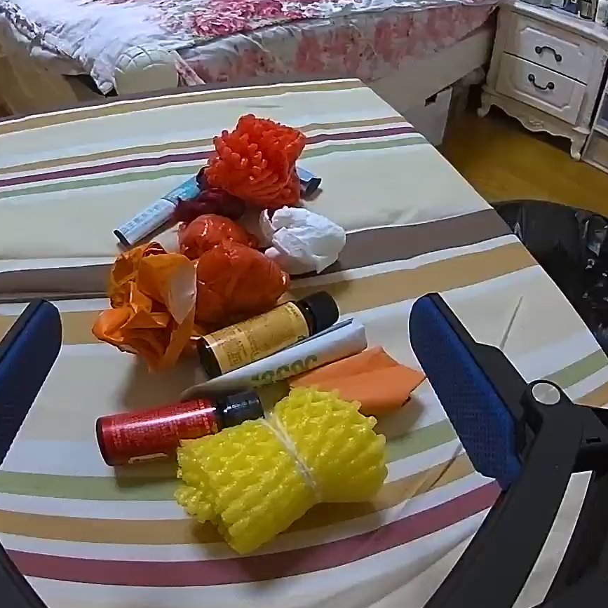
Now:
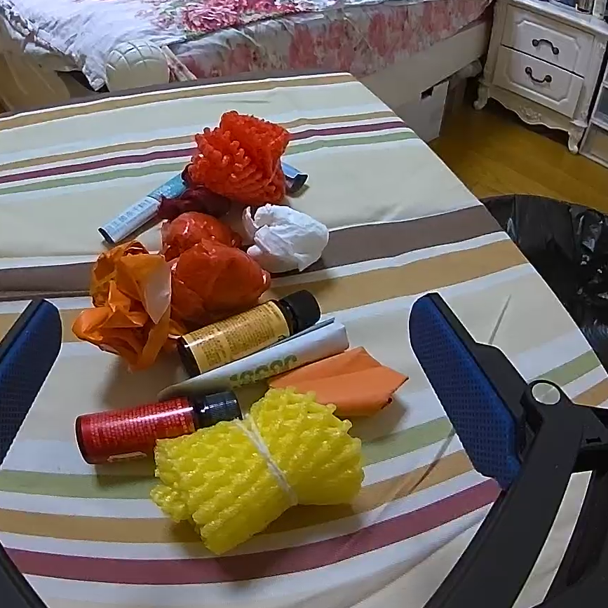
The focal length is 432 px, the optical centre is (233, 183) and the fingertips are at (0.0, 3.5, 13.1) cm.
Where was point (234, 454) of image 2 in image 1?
[261, 452]
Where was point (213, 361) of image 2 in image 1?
[235, 361]
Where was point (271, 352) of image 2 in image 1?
[292, 352]
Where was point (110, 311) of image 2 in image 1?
[132, 312]
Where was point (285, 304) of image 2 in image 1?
[304, 304]
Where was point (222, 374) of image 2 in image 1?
[244, 374]
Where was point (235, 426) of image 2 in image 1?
[260, 424]
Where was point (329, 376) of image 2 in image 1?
[350, 375]
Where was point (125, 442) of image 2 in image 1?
[147, 443]
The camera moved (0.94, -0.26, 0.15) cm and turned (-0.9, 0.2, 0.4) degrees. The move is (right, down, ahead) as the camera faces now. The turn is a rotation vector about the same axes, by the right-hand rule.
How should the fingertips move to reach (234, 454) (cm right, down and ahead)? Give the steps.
Match in image 1: (261, 452)
Lens distortion: too large to triangulate
Depth by eye: about 12.6 cm
Right of the camera: about 0.0 cm
Down from the camera: about 9.2 cm
From the fingertips = (right, down, depth) - fingertips = (0.0, 9.2, 12.6) - (0.0, 3.5, 13.1) = (0.0, 5.7, -0.5) cm
Is that point where the fingertips would close? no
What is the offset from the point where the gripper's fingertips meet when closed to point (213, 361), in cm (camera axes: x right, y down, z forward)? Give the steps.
Match in image 1: (235, 361)
Lens distortion: small
With the camera's turn undone = (235, 361) rotated by (0.9, -0.2, -0.4) degrees = (235, 353)
Shift in x = 235 - 213 = 22 px
Pixels from centre = 235 - 233 = 2 px
Depth = (focal length * move right - pixels from centre * move ahead) / shift = (432 * 0.94 - 2 * 0.15) / 22 = (406.08 - 0.3) / 22 = 405.78 / 22 = 18.4 cm
Right of the camera: about -0.9 cm
Down from the camera: about 8.1 cm
From the fingertips = (right, down, depth) - fingertips = (-0.9, 8.1, 18.4) - (0.0, 3.5, 13.1) = (-0.9, 4.6, 5.3) cm
Is that point where the fingertips would close? no
